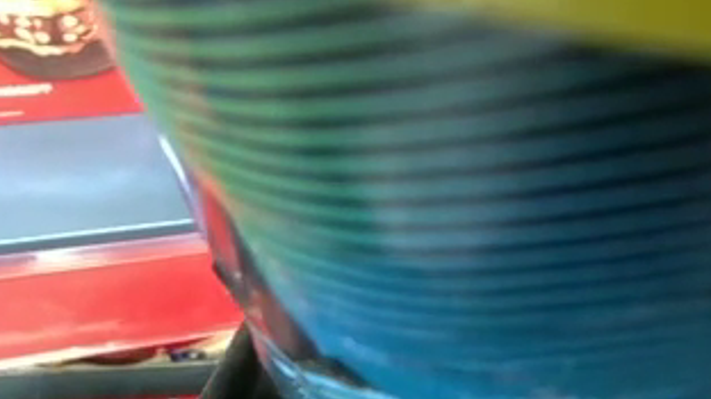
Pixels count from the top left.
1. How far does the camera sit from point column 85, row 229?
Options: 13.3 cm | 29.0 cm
29.0 cm
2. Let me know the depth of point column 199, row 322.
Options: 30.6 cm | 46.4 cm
30.6 cm
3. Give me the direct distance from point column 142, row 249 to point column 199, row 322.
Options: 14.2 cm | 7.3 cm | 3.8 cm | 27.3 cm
3.8 cm
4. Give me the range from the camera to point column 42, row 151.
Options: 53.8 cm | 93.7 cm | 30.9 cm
30.9 cm
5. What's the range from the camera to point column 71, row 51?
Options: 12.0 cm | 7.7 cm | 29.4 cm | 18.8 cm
29.4 cm
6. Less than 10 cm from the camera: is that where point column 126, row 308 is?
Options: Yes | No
No
